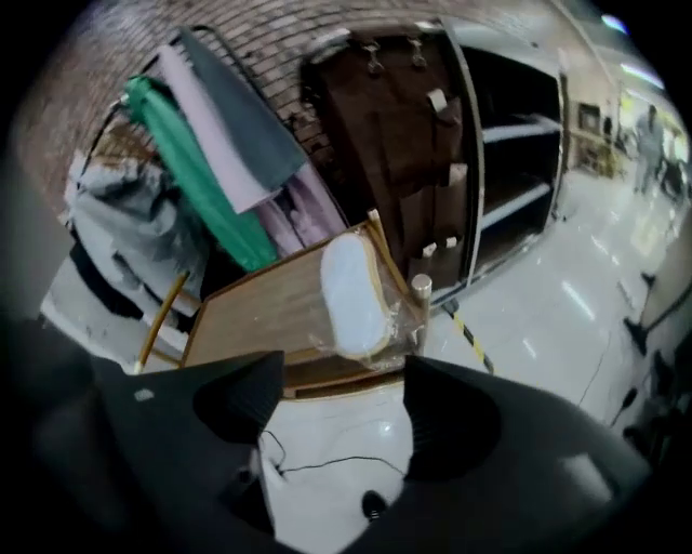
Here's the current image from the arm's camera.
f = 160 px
[request] Camera-to-slipper at (351,291) range? (Unit: centimetres) No need to be exact. Return JSON.
[reply] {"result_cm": 24}
[request] Of the spot at pixel (364,416) and the spot at pixel (449,224), which has the smaller depth? Return JSON.
[reply] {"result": "spot at pixel (449,224)"}
[request] Could you work out the distance between the slipper at (351,291) and the spot at pixel (303,234)? (Unit: centimetres) No need to be exact. Return JSON.
[reply] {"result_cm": 35}
[request] What's the distance from my viewpoint to the spot at pixel (443,294)? (Unit: centimetres) No need to be exact. Return JSON.
[reply] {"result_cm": 68}
[request] distance from camera to the spot at pixel (400,137)? (Unit: centimetres) No need to be exact. Return JSON.
[reply] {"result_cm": 26}
[request] does the spot at pixel (367,272) sit further than 60 centimeters away from the lens
Return JSON.
[reply] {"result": false}
